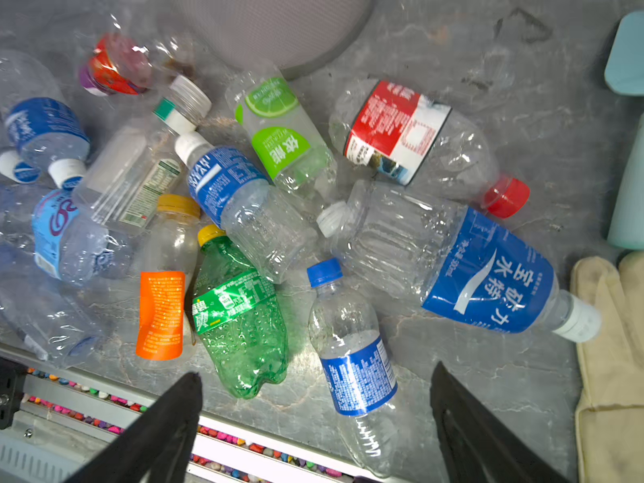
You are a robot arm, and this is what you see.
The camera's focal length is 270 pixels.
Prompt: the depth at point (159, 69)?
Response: 29.0cm

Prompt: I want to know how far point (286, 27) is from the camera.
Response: 22.2cm

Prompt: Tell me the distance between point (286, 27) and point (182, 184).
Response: 18.9cm

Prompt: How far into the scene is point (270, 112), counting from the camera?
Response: 23.2cm

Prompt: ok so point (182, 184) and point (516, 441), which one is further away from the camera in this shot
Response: point (182, 184)

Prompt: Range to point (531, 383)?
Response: 24.6cm

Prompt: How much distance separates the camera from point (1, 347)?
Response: 34.3cm

